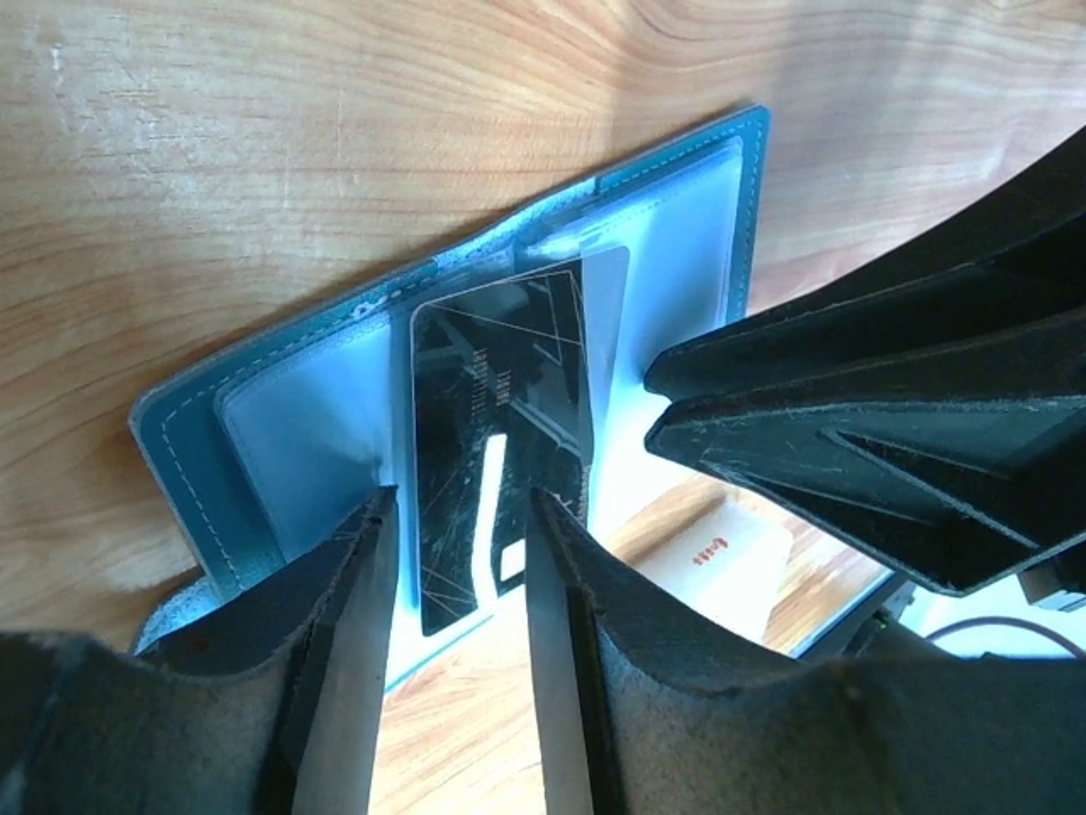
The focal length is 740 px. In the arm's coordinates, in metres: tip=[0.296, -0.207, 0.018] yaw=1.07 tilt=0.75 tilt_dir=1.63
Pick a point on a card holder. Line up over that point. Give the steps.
Card holder: at (289, 425)
Going straight down, the gripper lands at: (446, 492)
Offset right in the image ≈ -0.030 m
Offset up in the image ≈ 0.024 m
Image right, in the arm's axes = (cos(yaw), sin(yaw)) = (cos(1.07), sin(1.07)) = (0.480, 0.877)
Image up, in the arm's axes = (-sin(yaw), cos(yaw)) = (-0.877, 0.480)
Move = offset right × image right + offset up × image up = -0.030 × (0.480, 0.877) + 0.024 × (-0.877, 0.480) = (-0.035, -0.015) m
Goal = tip + move = (0.296, -0.207) + (-0.035, -0.015) = (0.261, -0.222) m
Length of the move = √((-0.035)² + (-0.015)²) = 0.038 m
Lined up already (within 0.02 m)? 0.038 ≥ 0.02, so no
